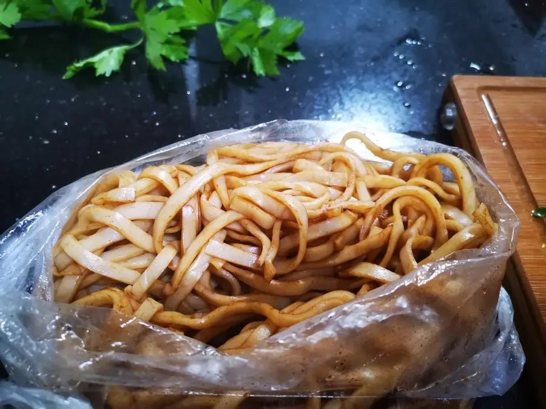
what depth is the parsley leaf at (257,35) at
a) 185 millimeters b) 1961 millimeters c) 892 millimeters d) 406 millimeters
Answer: d
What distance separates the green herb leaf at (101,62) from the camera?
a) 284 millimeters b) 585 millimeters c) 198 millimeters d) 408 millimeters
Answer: d
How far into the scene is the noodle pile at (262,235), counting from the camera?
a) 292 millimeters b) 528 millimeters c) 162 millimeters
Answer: a
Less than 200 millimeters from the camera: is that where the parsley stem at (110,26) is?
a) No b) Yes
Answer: a
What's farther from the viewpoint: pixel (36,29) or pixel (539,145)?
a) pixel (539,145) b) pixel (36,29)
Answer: b
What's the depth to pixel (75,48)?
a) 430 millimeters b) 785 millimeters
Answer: a
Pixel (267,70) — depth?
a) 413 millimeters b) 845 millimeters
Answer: a
